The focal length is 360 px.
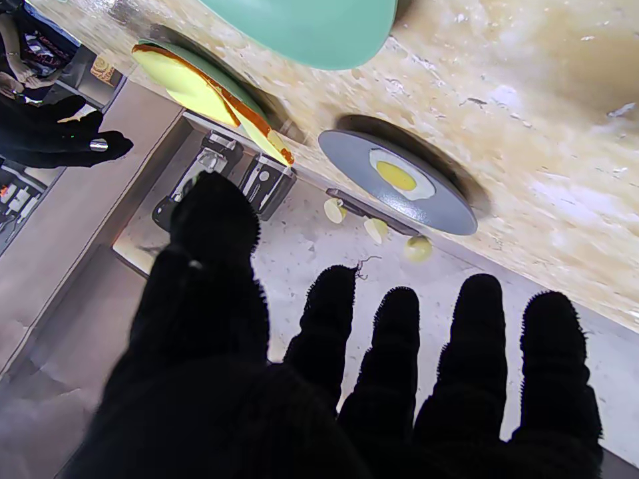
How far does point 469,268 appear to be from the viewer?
555mm

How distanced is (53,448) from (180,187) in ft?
1.723

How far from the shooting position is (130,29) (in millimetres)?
489

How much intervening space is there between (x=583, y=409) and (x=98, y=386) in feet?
2.616

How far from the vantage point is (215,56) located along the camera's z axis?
385 millimetres

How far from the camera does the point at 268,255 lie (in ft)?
2.190

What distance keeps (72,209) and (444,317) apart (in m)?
0.783

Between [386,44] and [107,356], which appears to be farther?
[107,356]

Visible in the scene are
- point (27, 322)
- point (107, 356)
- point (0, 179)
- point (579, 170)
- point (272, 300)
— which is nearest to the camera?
point (579, 170)

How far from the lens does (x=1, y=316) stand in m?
0.792

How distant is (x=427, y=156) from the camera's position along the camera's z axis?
0.300 metres

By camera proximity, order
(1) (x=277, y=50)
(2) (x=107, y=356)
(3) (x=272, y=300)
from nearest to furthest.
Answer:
1. (1) (x=277, y=50)
2. (3) (x=272, y=300)
3. (2) (x=107, y=356)

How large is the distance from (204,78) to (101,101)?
0.616 m

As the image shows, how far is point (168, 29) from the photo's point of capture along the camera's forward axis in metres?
0.393

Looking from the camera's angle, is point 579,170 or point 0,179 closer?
point 579,170

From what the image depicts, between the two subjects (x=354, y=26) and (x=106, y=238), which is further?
(x=106, y=238)

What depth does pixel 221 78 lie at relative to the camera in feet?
1.309

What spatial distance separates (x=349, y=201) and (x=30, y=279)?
680mm

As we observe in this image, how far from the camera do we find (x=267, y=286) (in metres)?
0.655

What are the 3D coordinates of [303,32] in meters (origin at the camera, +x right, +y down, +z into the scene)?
(-0.008, -0.115, 0.205)

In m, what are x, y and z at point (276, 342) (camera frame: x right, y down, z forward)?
(-0.071, 0.176, 0.624)

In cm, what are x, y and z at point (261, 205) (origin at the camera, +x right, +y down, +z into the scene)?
(-10.5, -6.4, 69.5)

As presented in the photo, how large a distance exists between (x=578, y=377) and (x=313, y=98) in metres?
0.295
